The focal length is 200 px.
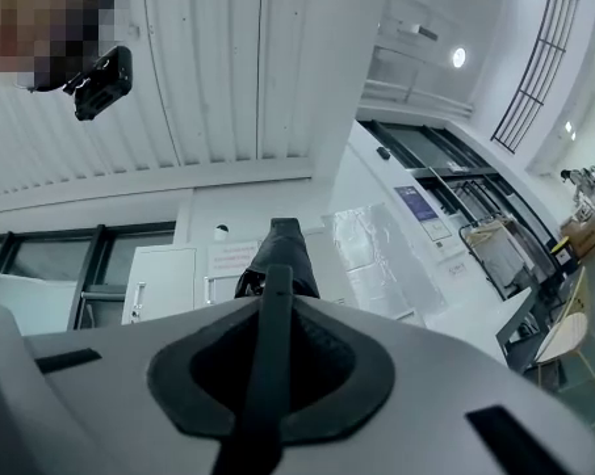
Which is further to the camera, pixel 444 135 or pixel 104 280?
pixel 444 135

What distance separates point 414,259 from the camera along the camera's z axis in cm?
97.4

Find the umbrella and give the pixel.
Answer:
(279, 248)

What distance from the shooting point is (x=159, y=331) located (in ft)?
0.216

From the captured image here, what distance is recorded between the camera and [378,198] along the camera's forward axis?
1.730m

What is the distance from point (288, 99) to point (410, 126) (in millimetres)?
3771

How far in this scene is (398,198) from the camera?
1766 mm

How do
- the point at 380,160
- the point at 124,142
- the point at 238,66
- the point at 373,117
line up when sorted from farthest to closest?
the point at 373,117
the point at 380,160
the point at 124,142
the point at 238,66

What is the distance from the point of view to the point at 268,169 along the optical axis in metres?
1.618

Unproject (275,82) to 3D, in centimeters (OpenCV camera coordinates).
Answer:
(-14.2, -109.7, 113.1)

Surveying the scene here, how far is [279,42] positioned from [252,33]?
0.186 meters

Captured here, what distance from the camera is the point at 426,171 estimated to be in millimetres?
2552

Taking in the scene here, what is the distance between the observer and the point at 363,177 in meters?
1.878

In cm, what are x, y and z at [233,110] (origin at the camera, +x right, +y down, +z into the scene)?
(-47.5, -93.6, 123.2)

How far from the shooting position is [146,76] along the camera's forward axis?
2.657 ft

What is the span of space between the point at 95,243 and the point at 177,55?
1687mm

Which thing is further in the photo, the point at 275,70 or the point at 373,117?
the point at 373,117

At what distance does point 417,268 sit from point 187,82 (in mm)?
1792
